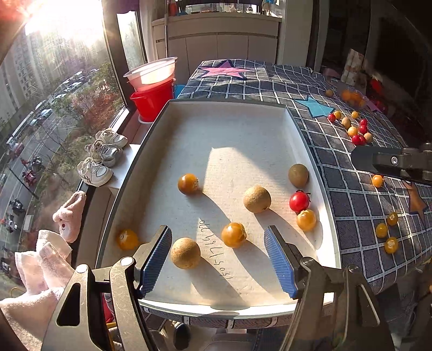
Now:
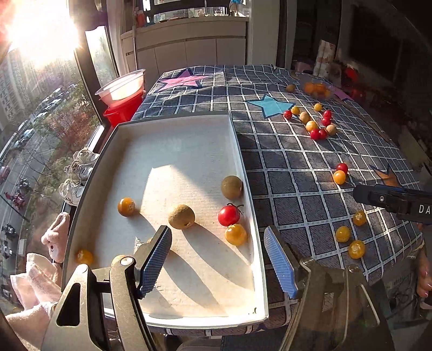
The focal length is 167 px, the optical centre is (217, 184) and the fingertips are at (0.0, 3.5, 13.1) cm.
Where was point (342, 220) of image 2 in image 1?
[379, 218]
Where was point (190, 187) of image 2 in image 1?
[256, 171]
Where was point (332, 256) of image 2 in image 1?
[373, 249]
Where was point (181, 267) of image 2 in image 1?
[251, 253]
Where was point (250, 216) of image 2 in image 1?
[320, 204]
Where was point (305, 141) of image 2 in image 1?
[348, 145]
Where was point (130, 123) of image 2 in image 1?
[182, 101]
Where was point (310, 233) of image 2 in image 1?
[358, 226]
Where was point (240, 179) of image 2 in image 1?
[307, 169]
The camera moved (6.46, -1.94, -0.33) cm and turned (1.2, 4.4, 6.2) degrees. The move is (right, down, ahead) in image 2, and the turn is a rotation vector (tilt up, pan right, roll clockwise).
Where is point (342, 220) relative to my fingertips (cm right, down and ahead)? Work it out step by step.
Same point in image 1: (379, 218)
Lens distortion: too large to triangulate
Depth: about 17.5 cm
Right of the camera: about 16.8 cm
Down from the camera: about 4.8 cm
Offset = (right, down, depth) - fingertips = (16.8, 4.8, 17.5) - (0.0, 3.5, 13.1) = (16.8, 1.3, 4.4) cm
Between the fingers? no
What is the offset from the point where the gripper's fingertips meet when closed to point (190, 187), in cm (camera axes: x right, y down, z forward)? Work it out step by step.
Same point in image 1: (256, 171)
Lens distortion: small
Without the rotation = (256, 171) rotated by (-1.2, -4.4, -6.2) degrees = (241, 171)
Disparity in x = 241 - 190 = 51 px
Pixels from centre = 241 - 217 = 24 px
Depth = (focal length * move right - pixels from centre * move ahead) / disparity = (167 * 6.46 - 24 * (-0.33)) / 51 = (1078.82 - (-7.92)) / 51 = 1086.74 / 51 = 21.3 cm
Right of the camera = (x - centre x) * depth / focal length = (190 - 217) * 21.3 / 167 = -3.4 cm
Down from the camera = (y - centre y) * depth / focal length = (187 - 184) * 21.3 / 167 = 0.4 cm
Offset = (right, down, depth) - fingertips = (-3.4, 0.4, 21.3) - (0.0, 3.5, 13.1) = (-3.4, -3.1, 8.2) cm
Between the fingers? no
